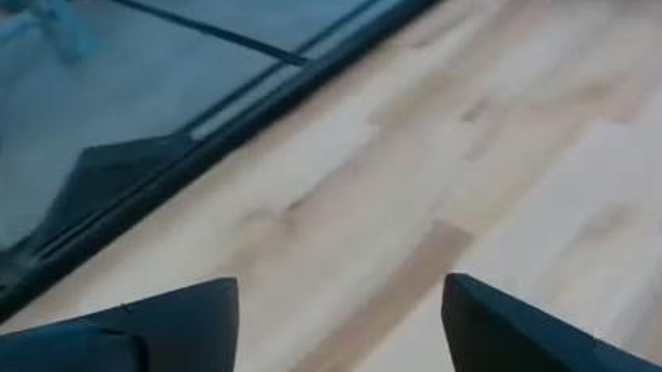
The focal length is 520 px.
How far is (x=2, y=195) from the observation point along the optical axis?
2046mm

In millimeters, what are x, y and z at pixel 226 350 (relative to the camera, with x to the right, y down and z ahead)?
(-19, 29, 90)

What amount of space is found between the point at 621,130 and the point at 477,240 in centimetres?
14.8

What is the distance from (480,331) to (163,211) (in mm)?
377

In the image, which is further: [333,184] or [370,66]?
[370,66]

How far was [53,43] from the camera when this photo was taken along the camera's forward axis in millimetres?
3094

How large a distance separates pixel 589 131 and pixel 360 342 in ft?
0.78

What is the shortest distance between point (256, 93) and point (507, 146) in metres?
1.83

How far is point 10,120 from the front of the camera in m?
2.51

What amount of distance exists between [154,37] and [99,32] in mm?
473

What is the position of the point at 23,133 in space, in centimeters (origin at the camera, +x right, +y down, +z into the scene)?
(-148.2, -25.5, 238.4)

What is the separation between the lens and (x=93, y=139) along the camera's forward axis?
86.44 inches

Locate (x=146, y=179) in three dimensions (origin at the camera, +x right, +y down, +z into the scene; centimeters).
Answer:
(-16.2, -0.6, 44.3)

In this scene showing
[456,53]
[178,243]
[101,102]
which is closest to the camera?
[178,243]

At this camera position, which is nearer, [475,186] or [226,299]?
[226,299]

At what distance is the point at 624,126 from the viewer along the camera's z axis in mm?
397

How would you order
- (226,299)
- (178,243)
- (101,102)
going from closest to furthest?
(226,299)
(178,243)
(101,102)

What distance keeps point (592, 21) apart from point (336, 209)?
31.8 cm

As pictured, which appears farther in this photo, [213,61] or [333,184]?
[213,61]

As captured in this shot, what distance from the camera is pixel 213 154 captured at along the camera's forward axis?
17.98 inches

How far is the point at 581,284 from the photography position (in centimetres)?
30.9

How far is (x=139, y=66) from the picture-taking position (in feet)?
8.56

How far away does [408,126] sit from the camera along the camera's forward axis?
0.45 meters
